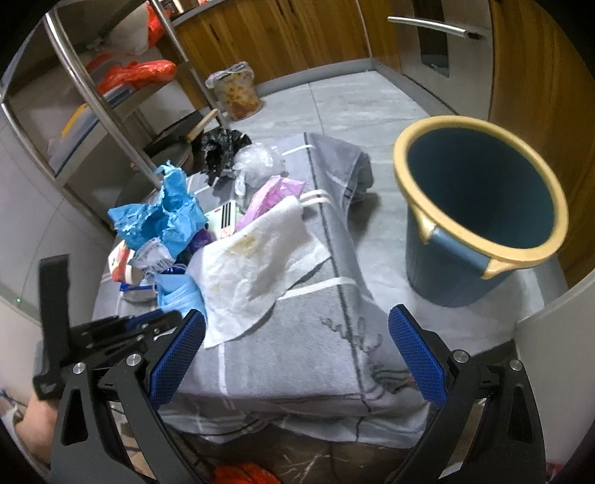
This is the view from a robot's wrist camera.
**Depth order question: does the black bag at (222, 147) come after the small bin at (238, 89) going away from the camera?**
no

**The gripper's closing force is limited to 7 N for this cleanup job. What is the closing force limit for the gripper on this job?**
The closing force is limited to 7 N.

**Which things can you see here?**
There is a blue bucket with a yellow rim, a grey striped cloth, crumpled plastic bags, a white cloth or wipe, a metal shelf, wooden cabinets and a gripper.

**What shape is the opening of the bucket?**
Round

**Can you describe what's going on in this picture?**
A gripper with blue pads is held over a grey cloth piled with crumpled bags, wrappers and a white cloth or wipe, with an empty bucket standing on the tiled floor to the right.

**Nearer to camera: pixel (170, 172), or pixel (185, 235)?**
pixel (185, 235)

